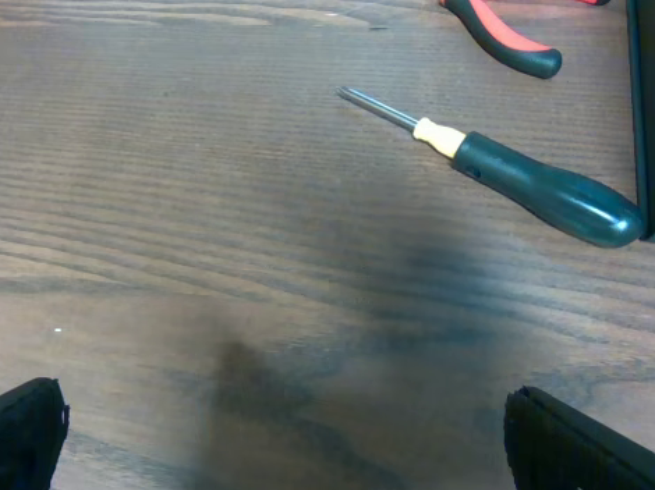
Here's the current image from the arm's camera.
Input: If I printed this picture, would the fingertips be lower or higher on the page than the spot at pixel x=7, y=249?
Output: lower
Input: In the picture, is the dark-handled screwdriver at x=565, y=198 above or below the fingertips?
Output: above
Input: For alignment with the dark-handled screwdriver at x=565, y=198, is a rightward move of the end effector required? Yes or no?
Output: yes
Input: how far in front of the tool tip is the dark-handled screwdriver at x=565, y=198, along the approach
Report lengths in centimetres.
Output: 10.1
